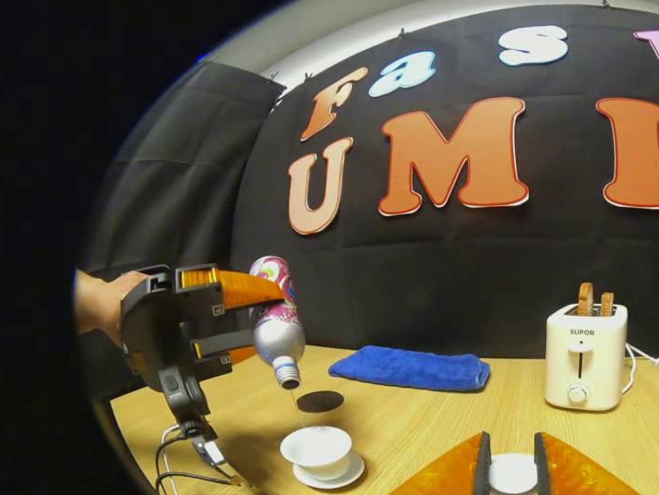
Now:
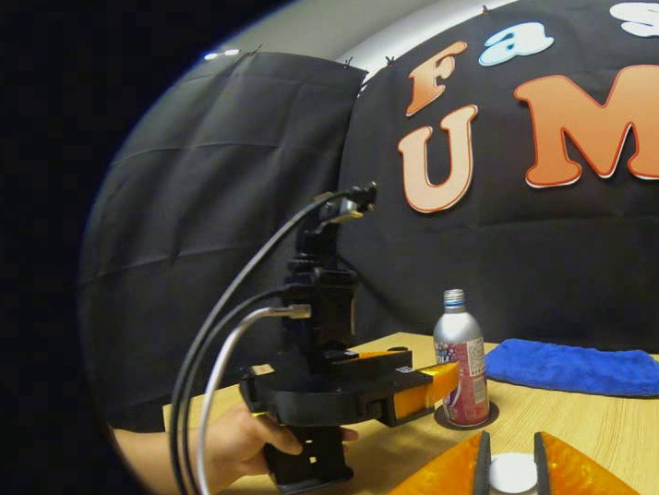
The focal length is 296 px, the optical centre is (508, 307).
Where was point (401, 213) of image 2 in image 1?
[284, 234]
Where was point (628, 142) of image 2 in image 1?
[461, 174]
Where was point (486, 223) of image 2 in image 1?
[347, 246]
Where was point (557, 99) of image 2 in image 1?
[413, 135]
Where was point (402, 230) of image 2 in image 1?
[284, 249]
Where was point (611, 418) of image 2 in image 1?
[426, 409]
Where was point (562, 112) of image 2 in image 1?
[414, 147]
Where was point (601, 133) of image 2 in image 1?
[441, 167]
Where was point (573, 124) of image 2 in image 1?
[420, 158]
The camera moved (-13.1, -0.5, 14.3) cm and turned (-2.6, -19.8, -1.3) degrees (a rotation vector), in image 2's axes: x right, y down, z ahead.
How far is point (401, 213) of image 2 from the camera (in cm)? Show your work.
Same point in image 1: (284, 234)
Lens distortion: too large to triangulate
Depth by eye ≈ 91.5 cm
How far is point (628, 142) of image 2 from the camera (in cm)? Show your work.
Same point in image 1: (461, 174)
Lens distortion: too large to triangulate
Depth by eye ≈ 51.0 cm
